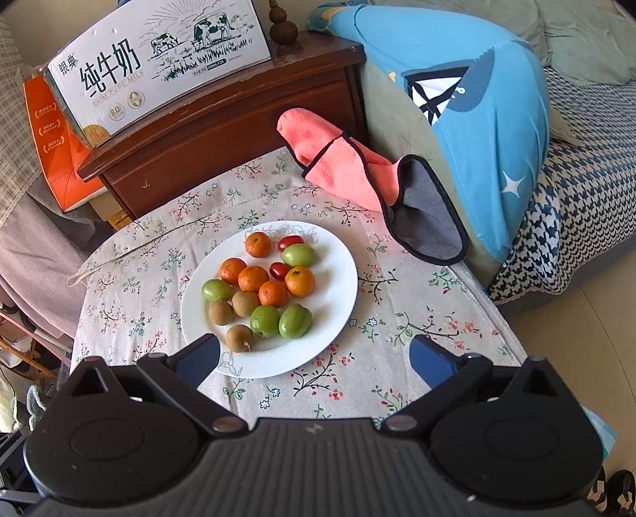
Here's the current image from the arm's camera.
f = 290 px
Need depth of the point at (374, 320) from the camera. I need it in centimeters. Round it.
The range from the camera to the point at (374, 320) is 29 cm.
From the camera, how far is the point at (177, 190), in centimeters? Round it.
Looking through the camera, the point at (177, 190) is about 47 cm away.
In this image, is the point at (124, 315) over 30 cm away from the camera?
Yep.
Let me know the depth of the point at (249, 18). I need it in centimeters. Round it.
The point at (249, 18) has a depth from the camera of 33 cm.
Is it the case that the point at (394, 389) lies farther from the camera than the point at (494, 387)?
Yep.
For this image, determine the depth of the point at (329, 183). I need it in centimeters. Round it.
The image puts the point at (329, 183) at a depth of 43 cm.
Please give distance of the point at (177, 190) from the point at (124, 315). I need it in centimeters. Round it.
distance from the point at (177, 190) to the point at (124, 315) is roughly 23 cm
